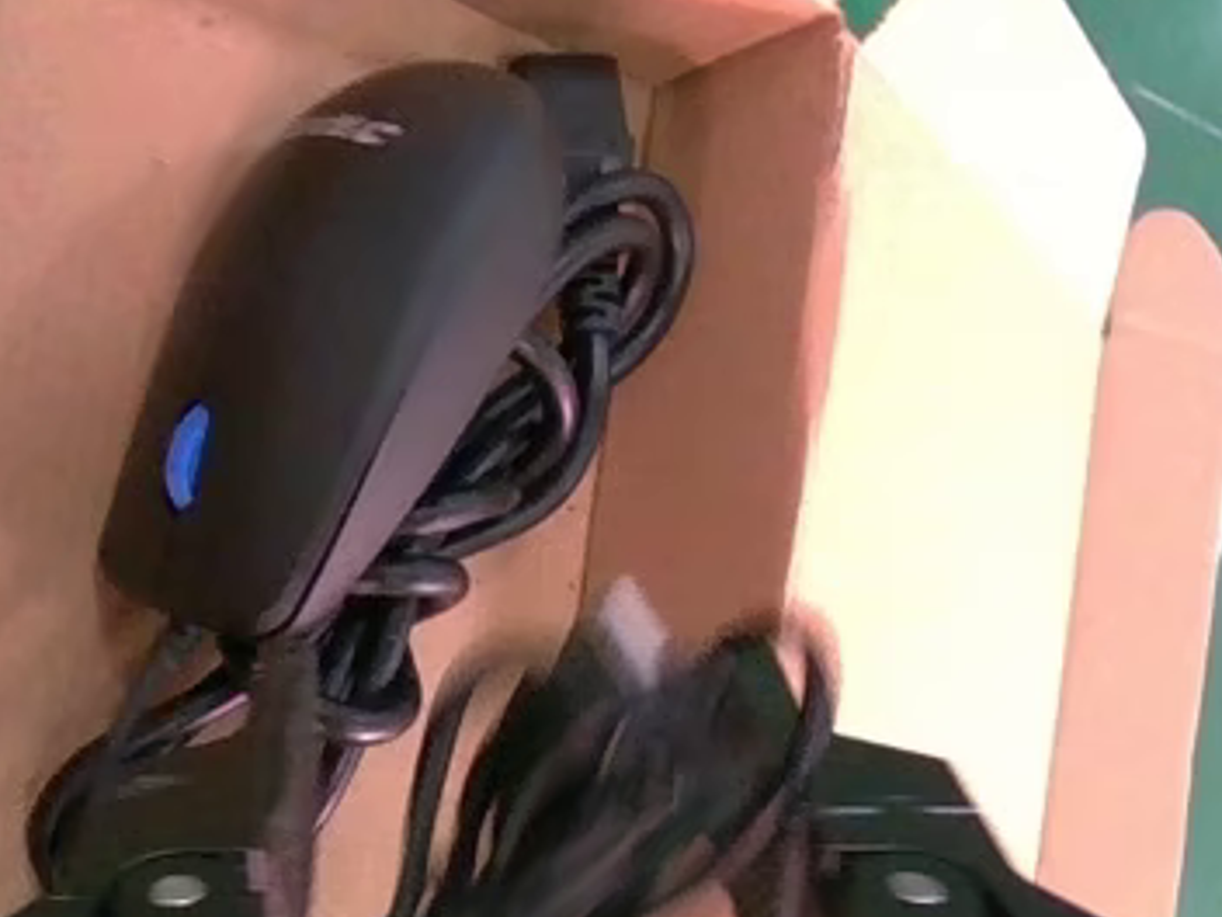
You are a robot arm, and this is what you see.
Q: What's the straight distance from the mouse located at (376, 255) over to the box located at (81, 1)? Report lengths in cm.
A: Estimated: 7.3 cm.
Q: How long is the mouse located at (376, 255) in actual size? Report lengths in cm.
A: My estimate is 10.3 cm.
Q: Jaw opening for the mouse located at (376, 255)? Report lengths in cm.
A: Close to 5.4 cm.
